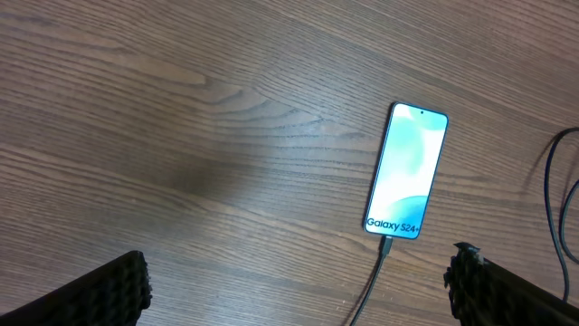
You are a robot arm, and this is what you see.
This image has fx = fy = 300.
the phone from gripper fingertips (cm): 28.8
